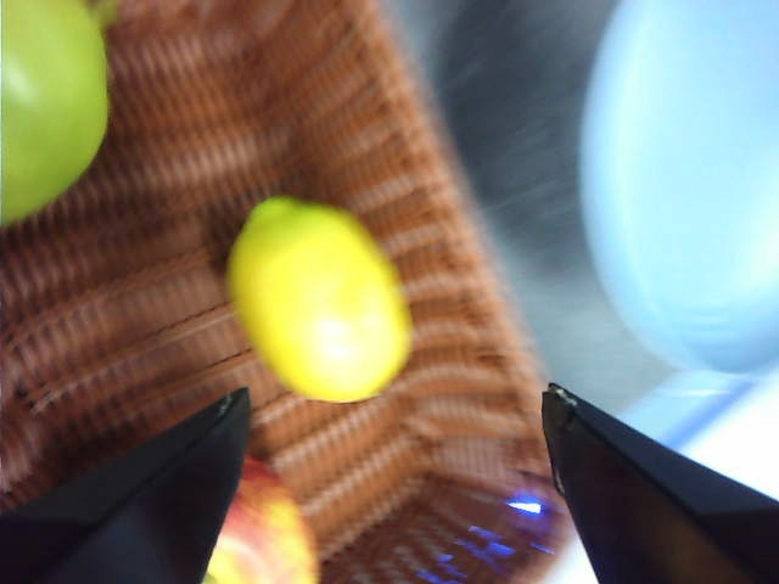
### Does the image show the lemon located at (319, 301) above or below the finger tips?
above

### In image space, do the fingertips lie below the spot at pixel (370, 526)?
no

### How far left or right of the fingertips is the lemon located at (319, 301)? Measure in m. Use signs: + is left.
+0.026

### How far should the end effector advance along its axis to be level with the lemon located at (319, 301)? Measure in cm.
5.4

